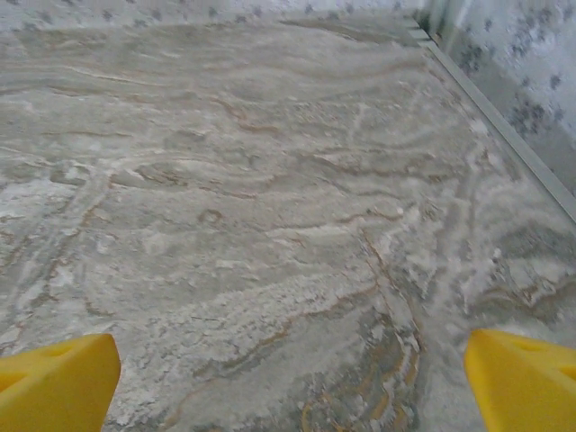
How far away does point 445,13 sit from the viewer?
0.447 meters

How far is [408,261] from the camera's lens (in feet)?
0.691

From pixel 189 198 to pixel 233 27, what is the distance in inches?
9.54

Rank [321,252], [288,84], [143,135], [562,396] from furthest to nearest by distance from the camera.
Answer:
[288,84] > [143,135] > [321,252] > [562,396]

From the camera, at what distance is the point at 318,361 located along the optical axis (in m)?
0.173

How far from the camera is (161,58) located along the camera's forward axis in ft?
1.095

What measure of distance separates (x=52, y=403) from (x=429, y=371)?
161mm

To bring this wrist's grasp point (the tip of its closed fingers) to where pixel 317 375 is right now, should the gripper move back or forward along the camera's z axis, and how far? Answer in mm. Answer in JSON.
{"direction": "forward", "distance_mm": 75}

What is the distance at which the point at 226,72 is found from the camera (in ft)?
1.061

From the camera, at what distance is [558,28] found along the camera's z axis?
316 millimetres

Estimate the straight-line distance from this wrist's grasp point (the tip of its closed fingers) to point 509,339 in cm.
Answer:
5.3

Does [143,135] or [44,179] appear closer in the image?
[44,179]

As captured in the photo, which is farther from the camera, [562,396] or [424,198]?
[424,198]

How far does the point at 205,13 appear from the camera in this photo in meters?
0.399

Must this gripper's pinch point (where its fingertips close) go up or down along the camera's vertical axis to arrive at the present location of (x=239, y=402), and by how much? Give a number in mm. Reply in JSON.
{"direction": "down", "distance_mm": 50}

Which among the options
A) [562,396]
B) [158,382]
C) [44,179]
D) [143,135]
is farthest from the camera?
[143,135]

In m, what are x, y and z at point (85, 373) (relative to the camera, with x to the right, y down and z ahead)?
(-0.047, 0.036, 0.081)

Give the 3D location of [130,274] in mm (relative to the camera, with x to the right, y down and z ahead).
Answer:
(-89, 33, 196)

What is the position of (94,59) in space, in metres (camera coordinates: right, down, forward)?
(-0.182, -0.147, 0.326)

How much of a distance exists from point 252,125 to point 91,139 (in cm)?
12.1

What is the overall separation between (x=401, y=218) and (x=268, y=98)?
15.5 centimetres

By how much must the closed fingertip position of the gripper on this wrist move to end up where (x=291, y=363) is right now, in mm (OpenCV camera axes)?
(0, 36, 78)

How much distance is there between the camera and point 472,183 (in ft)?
0.832

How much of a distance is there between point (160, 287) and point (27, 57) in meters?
0.286

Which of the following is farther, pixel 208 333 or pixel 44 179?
pixel 44 179

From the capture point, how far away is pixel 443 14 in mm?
448

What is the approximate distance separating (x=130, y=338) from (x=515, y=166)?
0.938ft
